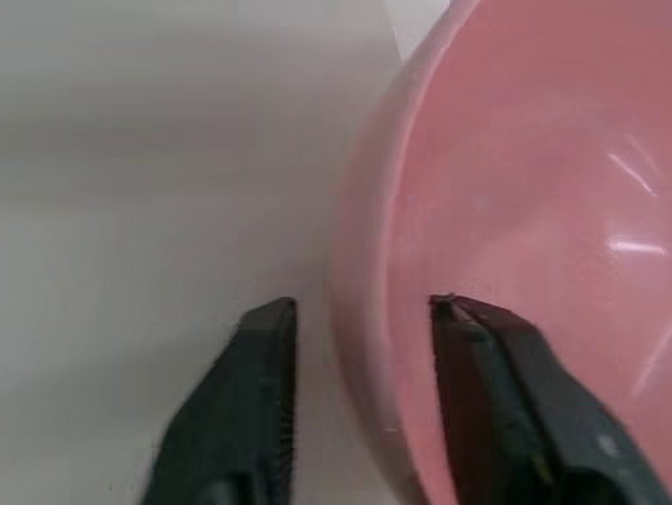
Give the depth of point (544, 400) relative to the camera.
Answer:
64 millimetres
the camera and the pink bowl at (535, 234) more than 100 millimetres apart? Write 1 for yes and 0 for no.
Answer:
1
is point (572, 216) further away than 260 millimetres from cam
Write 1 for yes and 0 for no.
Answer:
0
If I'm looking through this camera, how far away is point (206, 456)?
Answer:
61 millimetres
